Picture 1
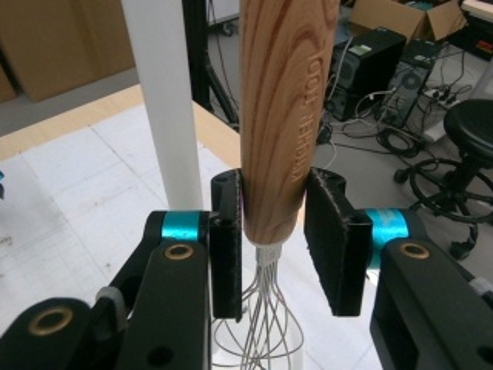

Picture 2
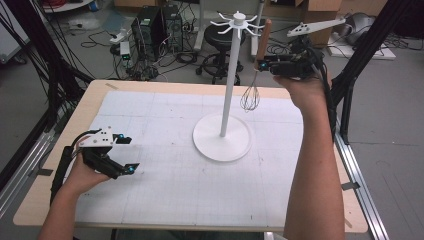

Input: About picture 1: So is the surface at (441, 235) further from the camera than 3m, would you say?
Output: no
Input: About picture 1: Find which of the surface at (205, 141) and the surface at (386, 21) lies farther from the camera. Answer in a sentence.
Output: When the surface at (205, 141) and the surface at (386, 21) are compared by camera distance, the farther is the surface at (386, 21).
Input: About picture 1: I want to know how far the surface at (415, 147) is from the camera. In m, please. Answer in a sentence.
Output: The surface at (415, 147) sits 1.61m from the camera.
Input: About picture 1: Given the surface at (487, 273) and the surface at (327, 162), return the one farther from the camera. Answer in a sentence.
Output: Of the surface at (487, 273) and the surface at (327, 162), the camera is farther from the surface at (327, 162).
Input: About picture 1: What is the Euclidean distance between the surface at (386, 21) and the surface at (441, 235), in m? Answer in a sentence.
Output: distance from the surface at (386, 21) to the surface at (441, 235) is roughly 1.62m
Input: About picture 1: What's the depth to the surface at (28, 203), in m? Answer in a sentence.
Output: The z-distance from the camera to the surface at (28, 203) is 0.51m.
